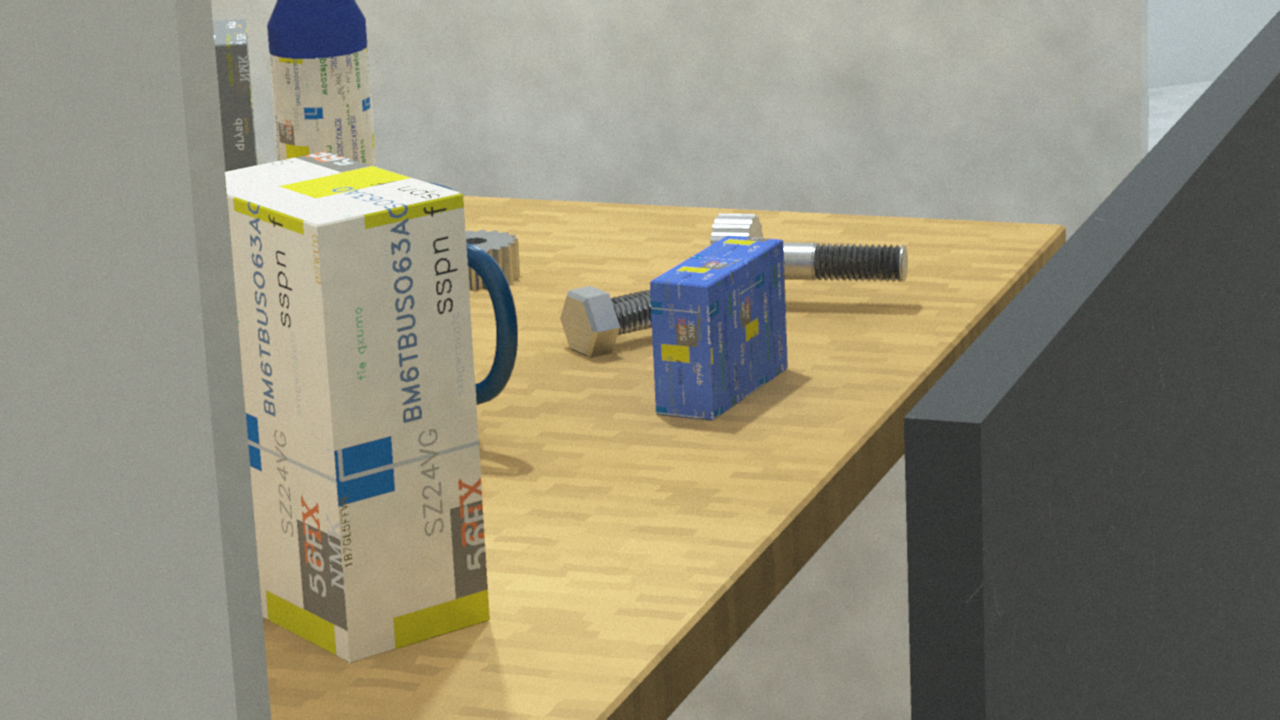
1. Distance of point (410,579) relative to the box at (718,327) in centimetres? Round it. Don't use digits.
Thirty centimetres
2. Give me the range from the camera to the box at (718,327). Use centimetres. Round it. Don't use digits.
One hundred fifty-nine centimetres
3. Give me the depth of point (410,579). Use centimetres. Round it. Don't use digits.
One hundred thirty-three centimetres
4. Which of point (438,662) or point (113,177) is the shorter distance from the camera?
Point (113,177)
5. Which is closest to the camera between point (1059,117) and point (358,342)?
Point (358,342)
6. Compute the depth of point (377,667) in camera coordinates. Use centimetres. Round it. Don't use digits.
One hundred thirty-two centimetres
